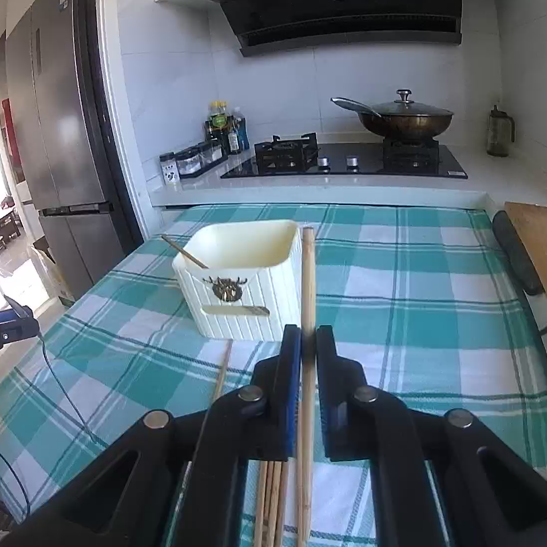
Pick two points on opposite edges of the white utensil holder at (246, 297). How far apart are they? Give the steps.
Actual span ≈ 17.8 cm
Edge pixels: (235, 339), (237, 222)
Span in the image = sqrt((237 - 235)^2 + (339 - 222)^2) = 117 px
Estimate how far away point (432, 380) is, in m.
0.322
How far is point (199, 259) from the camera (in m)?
0.442
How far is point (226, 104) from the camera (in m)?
1.268
